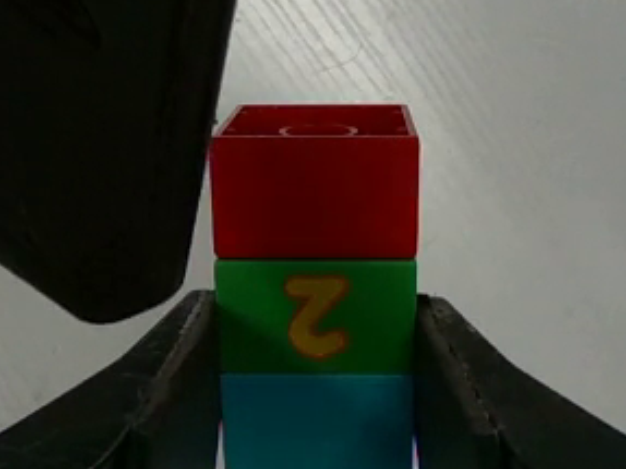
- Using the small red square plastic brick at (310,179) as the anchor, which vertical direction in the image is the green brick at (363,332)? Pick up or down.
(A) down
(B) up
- (A) down
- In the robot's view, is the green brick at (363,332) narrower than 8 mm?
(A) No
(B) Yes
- (A) No
